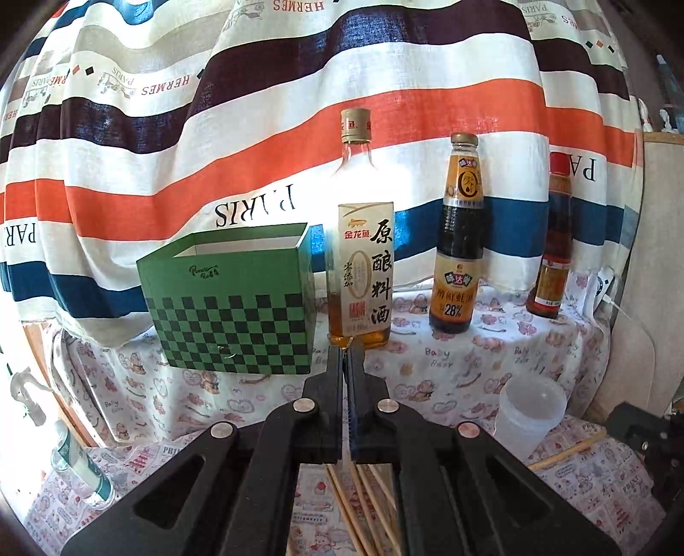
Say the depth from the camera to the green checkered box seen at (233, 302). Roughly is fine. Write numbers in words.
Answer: two hundred twenty-four millimetres
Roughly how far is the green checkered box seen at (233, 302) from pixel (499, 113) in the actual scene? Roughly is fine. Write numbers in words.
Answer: three hundred forty-one millimetres
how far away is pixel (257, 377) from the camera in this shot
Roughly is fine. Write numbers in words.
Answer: two hundred eighty millimetres
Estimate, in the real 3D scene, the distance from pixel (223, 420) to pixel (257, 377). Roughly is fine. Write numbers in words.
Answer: one hundred ten millimetres
